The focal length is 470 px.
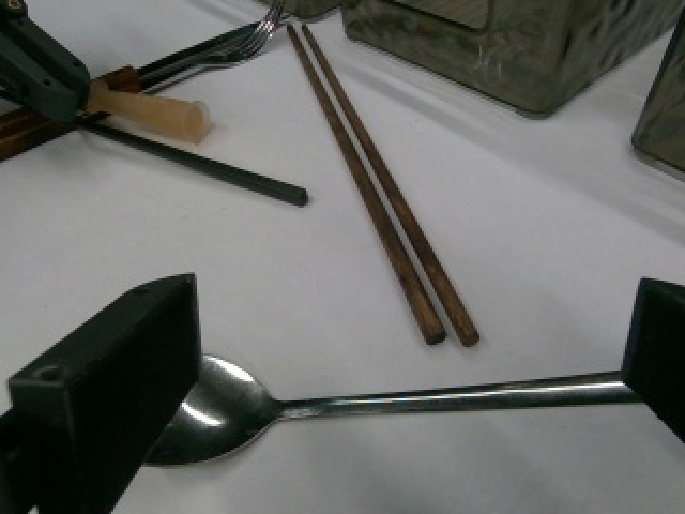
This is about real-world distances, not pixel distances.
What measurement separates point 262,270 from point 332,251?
28mm

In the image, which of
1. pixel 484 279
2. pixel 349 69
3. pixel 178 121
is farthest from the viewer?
pixel 349 69

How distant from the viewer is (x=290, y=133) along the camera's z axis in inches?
9.26

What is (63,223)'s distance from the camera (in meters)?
0.218

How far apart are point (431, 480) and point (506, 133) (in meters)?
0.153

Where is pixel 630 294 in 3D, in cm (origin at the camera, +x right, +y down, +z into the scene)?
(9.4, 1.2, 14.7)

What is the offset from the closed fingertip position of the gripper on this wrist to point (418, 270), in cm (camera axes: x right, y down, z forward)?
(1.4, -0.1, 5.6)

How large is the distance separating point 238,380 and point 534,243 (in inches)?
4.45

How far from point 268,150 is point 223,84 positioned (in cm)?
7.9

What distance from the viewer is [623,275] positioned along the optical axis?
0.497 feet

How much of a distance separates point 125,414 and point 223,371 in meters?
0.090

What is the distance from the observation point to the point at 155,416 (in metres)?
0.071

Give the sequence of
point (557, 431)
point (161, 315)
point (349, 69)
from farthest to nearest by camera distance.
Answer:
point (349, 69)
point (557, 431)
point (161, 315)

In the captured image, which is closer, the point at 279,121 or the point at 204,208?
the point at 204,208

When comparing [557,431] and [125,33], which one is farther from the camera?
[125,33]

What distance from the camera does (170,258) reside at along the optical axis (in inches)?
7.59

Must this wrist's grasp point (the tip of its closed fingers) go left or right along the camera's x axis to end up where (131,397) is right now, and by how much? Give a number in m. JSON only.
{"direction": "left", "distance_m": 0.043}

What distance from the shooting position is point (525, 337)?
143 millimetres

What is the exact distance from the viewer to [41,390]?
0.055m

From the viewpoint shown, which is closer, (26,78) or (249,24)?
(26,78)

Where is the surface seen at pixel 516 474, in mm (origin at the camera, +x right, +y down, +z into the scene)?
(46, 57, 119)

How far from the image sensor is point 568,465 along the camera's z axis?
0.118m

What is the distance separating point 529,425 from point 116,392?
10.8 cm

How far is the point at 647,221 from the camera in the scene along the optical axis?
0.537 ft

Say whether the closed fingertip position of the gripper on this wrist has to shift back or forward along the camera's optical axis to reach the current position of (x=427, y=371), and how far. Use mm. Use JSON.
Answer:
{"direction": "forward", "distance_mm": 30}

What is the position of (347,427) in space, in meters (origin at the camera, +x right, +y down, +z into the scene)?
(0.002, 0.049, 0.135)

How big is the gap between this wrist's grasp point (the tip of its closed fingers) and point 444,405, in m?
0.046
